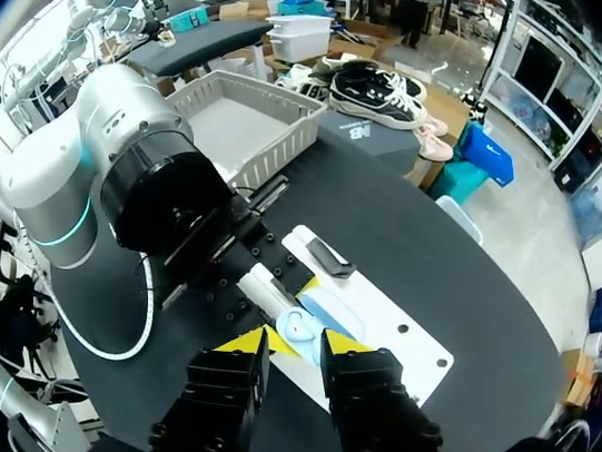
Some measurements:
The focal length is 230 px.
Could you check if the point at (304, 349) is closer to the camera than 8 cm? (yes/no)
no
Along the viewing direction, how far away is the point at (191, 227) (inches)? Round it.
6 in
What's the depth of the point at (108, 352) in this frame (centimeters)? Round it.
25 cm
